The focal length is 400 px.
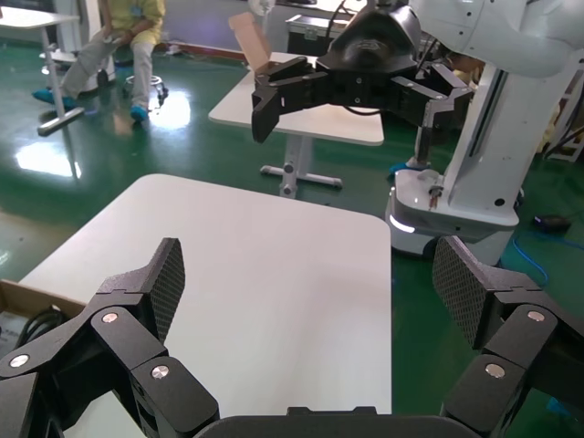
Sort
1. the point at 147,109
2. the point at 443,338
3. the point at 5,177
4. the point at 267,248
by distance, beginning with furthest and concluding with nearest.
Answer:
the point at 147,109 → the point at 5,177 → the point at 443,338 → the point at 267,248

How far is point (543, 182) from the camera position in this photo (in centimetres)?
328.6

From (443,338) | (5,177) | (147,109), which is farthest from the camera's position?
(147,109)

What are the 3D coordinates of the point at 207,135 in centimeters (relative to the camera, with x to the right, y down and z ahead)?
(-70.3, -69.3, 328.3)

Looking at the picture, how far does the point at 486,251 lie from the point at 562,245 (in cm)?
88.7

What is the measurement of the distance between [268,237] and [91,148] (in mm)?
2605

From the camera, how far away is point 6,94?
3.623 meters

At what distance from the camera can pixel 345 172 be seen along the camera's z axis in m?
2.989

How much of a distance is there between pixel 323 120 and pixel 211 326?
40.07 inches

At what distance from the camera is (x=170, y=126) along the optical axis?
337.9 centimetres

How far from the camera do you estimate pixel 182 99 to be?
156.37 inches

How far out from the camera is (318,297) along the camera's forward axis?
66.3 cm

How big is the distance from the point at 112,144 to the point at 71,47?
4.706 ft

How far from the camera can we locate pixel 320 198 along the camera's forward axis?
8.595 feet

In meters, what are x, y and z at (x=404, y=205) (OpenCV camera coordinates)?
(0.562, -0.066, 2.005)

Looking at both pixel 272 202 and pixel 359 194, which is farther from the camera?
pixel 359 194

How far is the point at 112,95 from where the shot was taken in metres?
3.888

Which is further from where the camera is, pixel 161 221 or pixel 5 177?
pixel 5 177

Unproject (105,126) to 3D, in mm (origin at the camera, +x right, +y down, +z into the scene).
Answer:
(-1552, -770, 3249)

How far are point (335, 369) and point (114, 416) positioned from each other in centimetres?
28.7

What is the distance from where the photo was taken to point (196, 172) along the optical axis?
2743 mm

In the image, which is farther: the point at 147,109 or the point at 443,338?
the point at 147,109

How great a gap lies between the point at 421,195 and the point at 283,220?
1.406m
